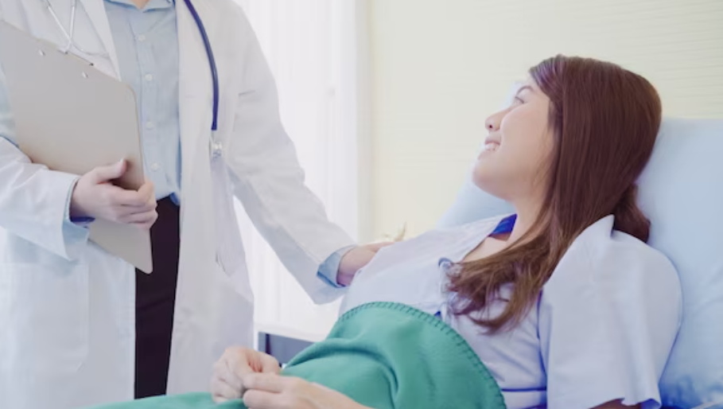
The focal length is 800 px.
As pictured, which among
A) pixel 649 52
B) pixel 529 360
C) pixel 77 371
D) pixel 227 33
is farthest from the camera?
pixel 649 52

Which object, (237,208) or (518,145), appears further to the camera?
(237,208)

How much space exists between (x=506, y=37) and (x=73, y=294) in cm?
154

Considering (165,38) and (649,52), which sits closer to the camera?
(165,38)

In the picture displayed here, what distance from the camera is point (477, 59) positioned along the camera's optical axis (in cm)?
249

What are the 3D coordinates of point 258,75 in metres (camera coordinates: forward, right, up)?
(1.65, -0.21, 0.26)

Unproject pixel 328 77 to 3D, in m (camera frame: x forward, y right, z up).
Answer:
(2.81, -0.11, 0.44)

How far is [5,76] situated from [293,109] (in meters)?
1.53

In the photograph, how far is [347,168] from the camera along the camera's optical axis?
278 cm

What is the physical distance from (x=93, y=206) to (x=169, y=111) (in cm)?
28

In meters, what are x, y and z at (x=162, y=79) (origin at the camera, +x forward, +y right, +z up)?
(1.47, -0.37, 0.23)

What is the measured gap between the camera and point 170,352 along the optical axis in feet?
4.80

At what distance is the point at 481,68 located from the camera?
8.14 ft

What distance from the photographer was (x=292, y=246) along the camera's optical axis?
5.22 feet

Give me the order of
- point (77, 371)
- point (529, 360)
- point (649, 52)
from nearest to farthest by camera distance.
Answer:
point (529, 360), point (77, 371), point (649, 52)

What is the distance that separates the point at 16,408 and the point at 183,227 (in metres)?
0.41

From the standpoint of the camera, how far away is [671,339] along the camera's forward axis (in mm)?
1156

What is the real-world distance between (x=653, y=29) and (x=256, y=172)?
46.2 inches

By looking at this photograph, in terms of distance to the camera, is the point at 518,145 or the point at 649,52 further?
the point at 649,52

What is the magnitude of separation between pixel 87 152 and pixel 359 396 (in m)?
0.61

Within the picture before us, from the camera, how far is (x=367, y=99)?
2791 millimetres

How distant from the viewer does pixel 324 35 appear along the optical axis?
110 inches

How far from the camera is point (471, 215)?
1.60 m
